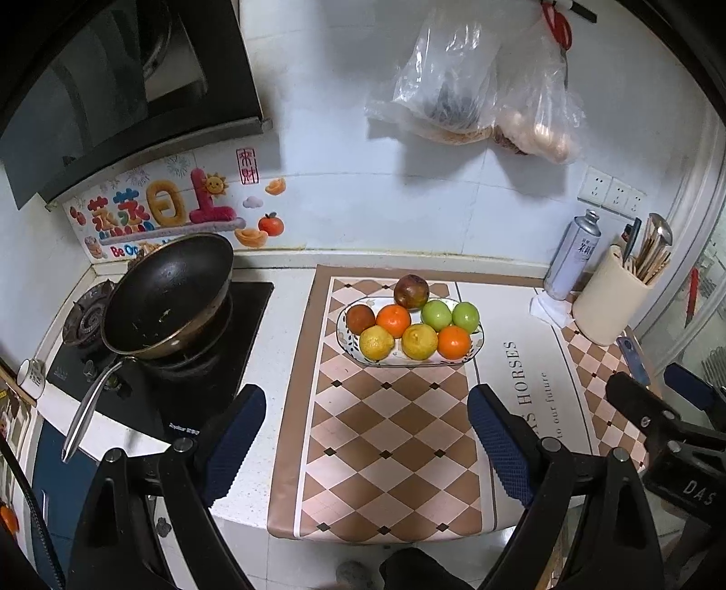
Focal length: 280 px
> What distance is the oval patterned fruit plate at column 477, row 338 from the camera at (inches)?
19.5
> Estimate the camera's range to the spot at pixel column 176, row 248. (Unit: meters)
0.509
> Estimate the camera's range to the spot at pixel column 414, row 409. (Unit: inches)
16.8
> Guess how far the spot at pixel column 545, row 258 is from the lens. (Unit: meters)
0.622
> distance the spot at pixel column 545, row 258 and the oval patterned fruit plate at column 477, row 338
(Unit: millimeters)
351
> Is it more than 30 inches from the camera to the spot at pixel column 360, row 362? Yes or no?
no
